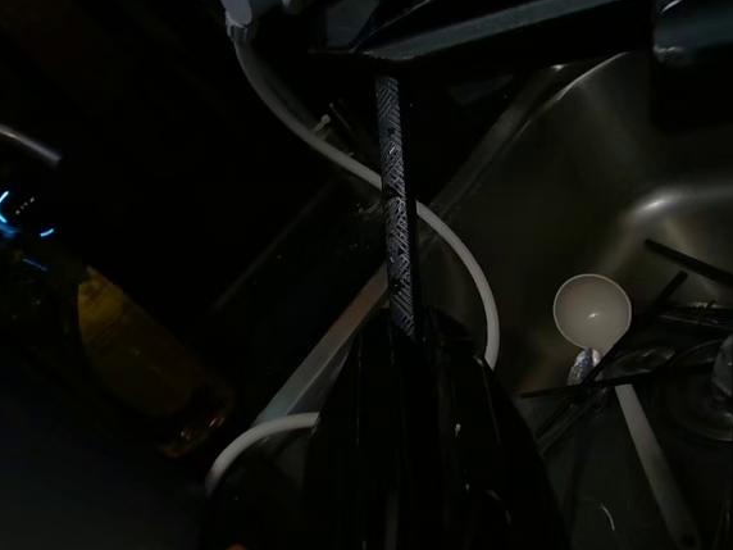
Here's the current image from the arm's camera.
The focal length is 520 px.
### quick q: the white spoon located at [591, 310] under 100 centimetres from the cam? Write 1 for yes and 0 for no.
1

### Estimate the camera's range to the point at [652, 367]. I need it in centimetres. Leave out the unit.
46.0

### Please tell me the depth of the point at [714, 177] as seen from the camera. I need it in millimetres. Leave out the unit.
517

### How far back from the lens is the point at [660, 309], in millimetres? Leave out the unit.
485

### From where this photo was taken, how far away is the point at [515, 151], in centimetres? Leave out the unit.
52.7

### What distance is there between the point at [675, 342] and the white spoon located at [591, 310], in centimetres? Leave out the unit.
8.0

